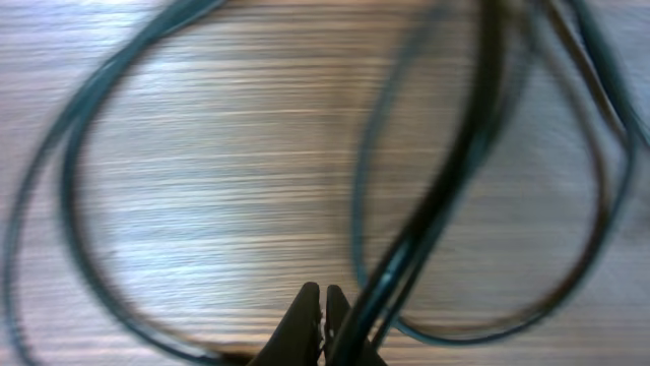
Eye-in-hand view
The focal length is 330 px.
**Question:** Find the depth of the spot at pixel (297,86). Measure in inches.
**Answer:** 4.4

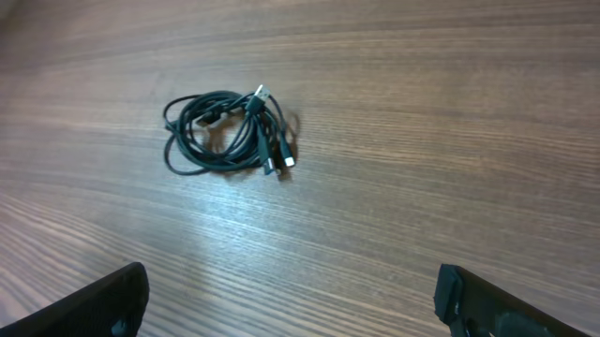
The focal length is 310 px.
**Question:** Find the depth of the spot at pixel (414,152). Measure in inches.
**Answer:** 10.4

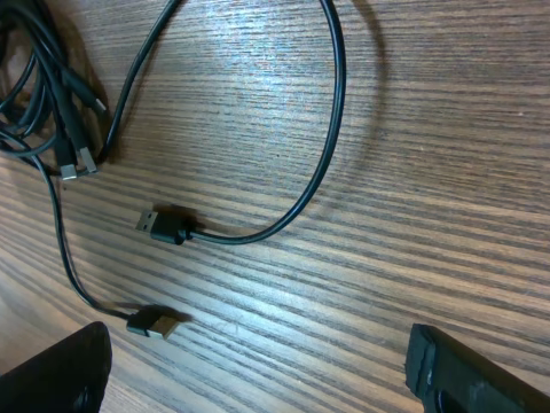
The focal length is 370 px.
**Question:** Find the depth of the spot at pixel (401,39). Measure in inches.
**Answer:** 4.7

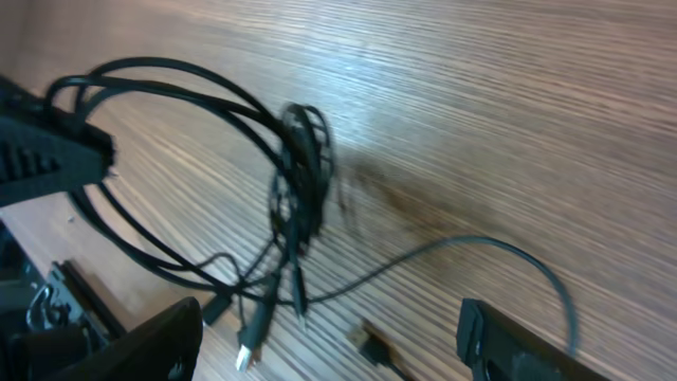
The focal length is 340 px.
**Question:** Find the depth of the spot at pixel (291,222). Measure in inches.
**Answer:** 7.0

